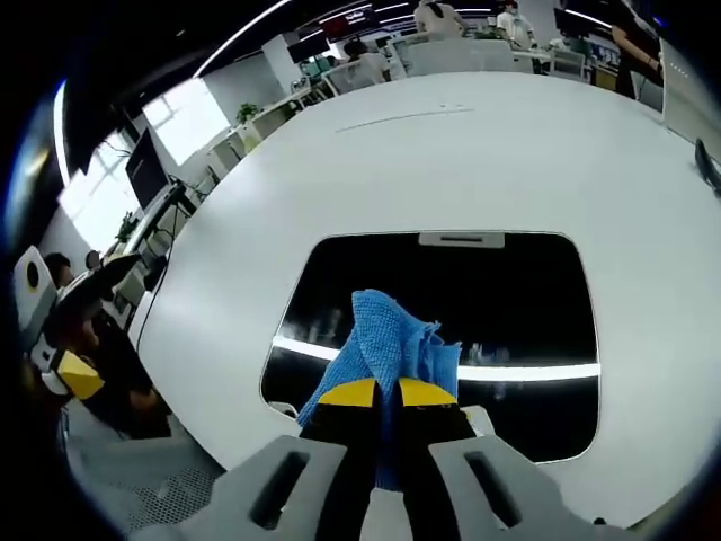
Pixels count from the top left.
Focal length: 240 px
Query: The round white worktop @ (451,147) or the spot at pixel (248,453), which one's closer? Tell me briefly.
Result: The closer one is the spot at pixel (248,453).
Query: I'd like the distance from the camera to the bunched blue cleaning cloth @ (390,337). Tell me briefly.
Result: The bunched blue cleaning cloth @ (390,337) sits about 11.1 cm away.
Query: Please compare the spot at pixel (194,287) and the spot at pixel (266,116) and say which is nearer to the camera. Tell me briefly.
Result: Should be the spot at pixel (194,287).
